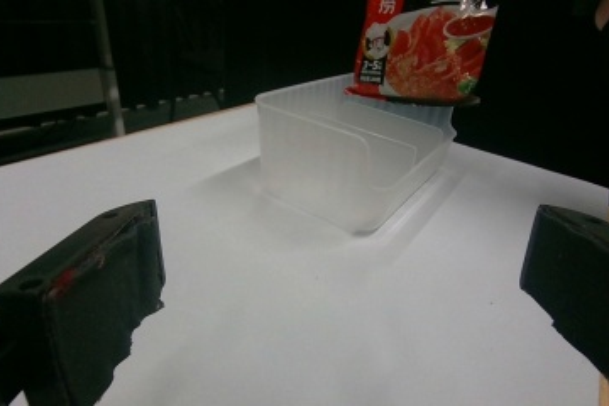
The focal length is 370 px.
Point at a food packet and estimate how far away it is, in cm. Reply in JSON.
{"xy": [425, 36], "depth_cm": 40.8}
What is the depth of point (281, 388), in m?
0.198
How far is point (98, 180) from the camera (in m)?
0.359
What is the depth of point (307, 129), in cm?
30.1
